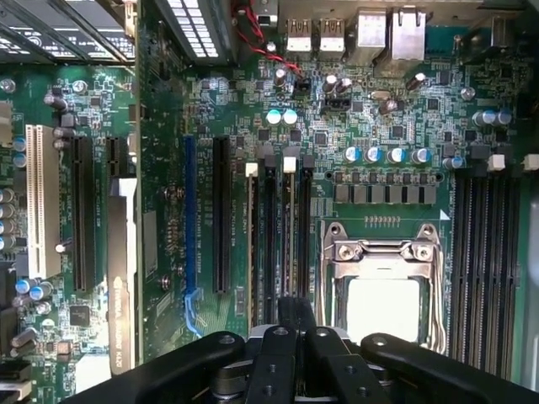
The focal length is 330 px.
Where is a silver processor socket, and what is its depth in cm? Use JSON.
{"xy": [384, 291], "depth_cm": 19.4}
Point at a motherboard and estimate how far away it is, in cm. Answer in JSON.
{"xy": [210, 100], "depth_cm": 19.4}
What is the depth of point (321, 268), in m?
0.197
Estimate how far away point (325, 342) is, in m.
0.109
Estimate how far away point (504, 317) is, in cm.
20.0
